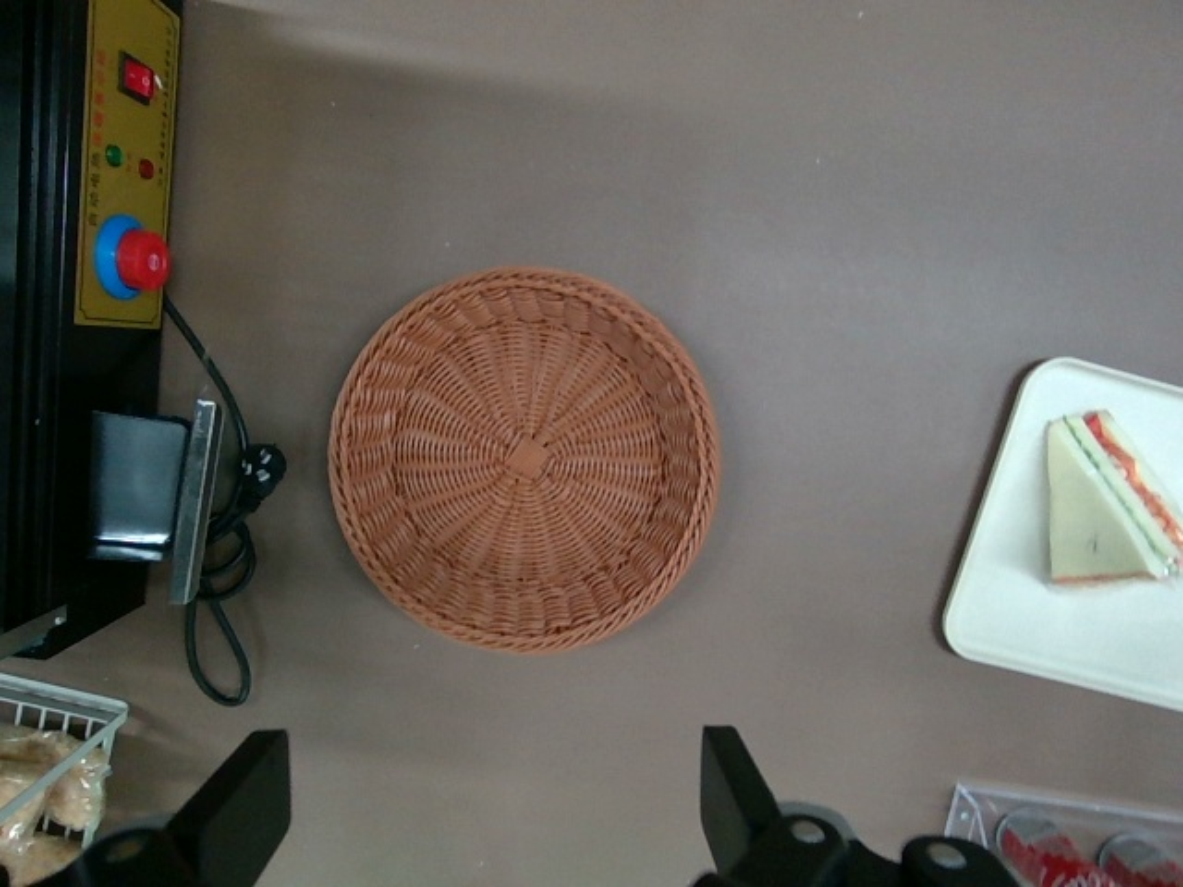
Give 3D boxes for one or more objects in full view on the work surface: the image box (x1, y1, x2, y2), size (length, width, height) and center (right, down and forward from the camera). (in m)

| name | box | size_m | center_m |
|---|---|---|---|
| round wicker basket | [329, 268, 719, 652] | [0.280, 0.278, 0.056] | [-0.050, 0.013, 0.560] |

